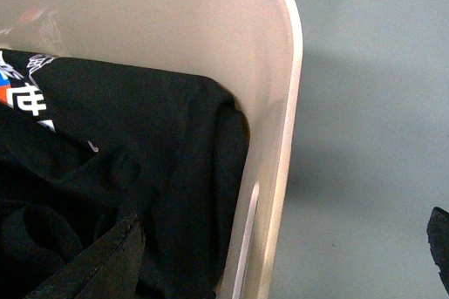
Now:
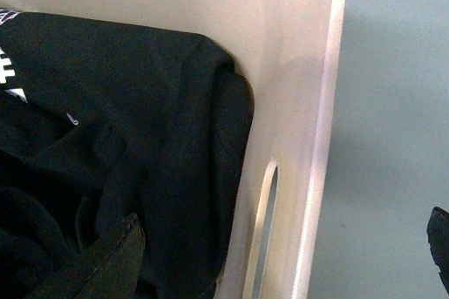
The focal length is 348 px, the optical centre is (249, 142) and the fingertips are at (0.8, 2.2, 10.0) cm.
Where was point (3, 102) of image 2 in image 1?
[35, 131]
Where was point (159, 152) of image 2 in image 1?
[168, 176]
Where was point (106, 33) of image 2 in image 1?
[127, 75]
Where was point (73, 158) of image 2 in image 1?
[94, 181]
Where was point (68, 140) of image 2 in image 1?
[90, 166]
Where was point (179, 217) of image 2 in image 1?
[184, 231]
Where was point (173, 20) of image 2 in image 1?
[183, 65]
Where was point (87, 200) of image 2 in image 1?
[105, 218]
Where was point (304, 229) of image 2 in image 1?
[270, 229]
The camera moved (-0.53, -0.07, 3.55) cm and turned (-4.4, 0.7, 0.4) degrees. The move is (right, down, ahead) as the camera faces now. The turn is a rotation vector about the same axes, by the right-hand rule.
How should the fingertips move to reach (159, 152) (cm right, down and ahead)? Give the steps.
Match in image 1: (168, 176)
Lens distortion: small
With the camera's turn undone = (168, 176) rotated by (4.4, -0.7, -0.4) degrees = (164, 150)
Shift in x = 164 − 159 = 5 px, too small to triangulate
Depth by eye ≈ 20.4 cm
Right of the camera = (x − centre x) × depth ÷ focal length = (159 − 249) × 20.4 ÷ 348 = -5.3 cm
Down from the camera = (y − centre y) × depth ÷ focal length = (152 − 142) × 20.4 ÷ 348 = 0.6 cm
From the fingertips = (right, down, depth) − fingertips = (-5.3, 0.6, 20.4) − (0.8, 2.2, 10.0) = (-6.1, -1.6, 10.4) cm
Is that point where the fingertips would close? no
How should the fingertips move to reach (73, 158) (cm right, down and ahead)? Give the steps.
Match in image 1: (94, 181)
Lens distortion: small
With the camera's turn undone = (94, 181) rotated by (4.4, -0.7, -0.4) degrees = (90, 155)
Shift in x = 90 − 73 = 17 px
Pixels from centre = 90 − 249 = -159 px
Depth = (focal length × move right − pixels from centre × move ahead) ÷ shift = (348 × (-0.53) − (-159) × 3.55) ÷ 17 = (-184.44 − (-564.45)) ÷ 17 = 380.01 ÷ 17 = 22.4 cm
Right of the camera = (x − centre x) × depth ÷ focal length = (73 − 249) × 22.4 ÷ 348 = -11.3 cm
Down from the camera = (y − centre y) × depth ÷ focal length = (158 − 142) × 22.4 ÷ 348 = 1.0 cm
From the fingertips = (right, down, depth) − fingertips = (-11.3, 1.0, 22.4) − (0.8, 2.2, 10.0) = (-12.1, -1.2, 12.4) cm
Is that point where the fingertips would close? no
